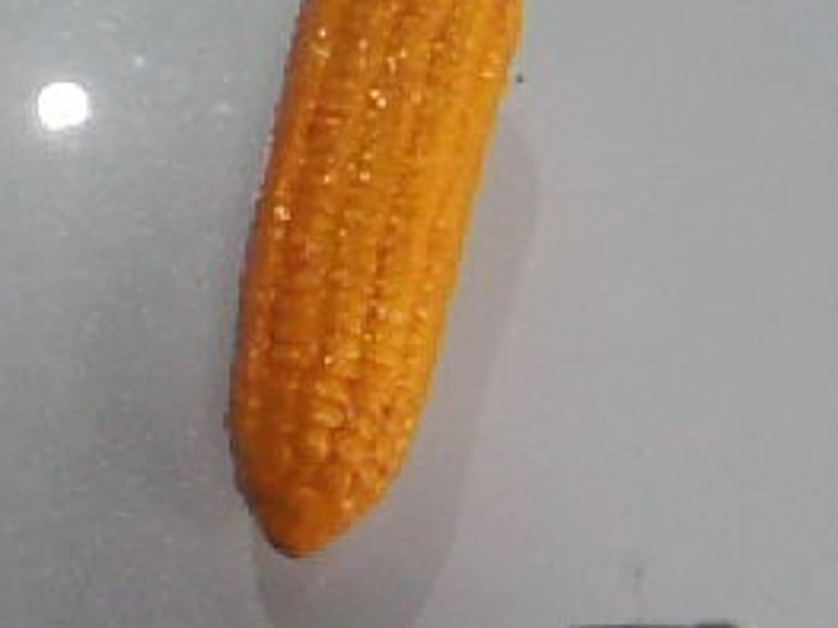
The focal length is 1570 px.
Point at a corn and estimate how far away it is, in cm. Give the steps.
Location: (409, 20)
Edges: (259, 209), (457, 259)
Size in the image = √((457 − 259)² + (259 − 209)²) = 204 px
Physical size ≈ 4.0 cm
Distance = focal length × physical size / size in the image = 1570 × 4.0 / 204 = 30.8 cm
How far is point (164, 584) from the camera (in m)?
0.311
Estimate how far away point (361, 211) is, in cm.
30.1
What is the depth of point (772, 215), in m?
0.343
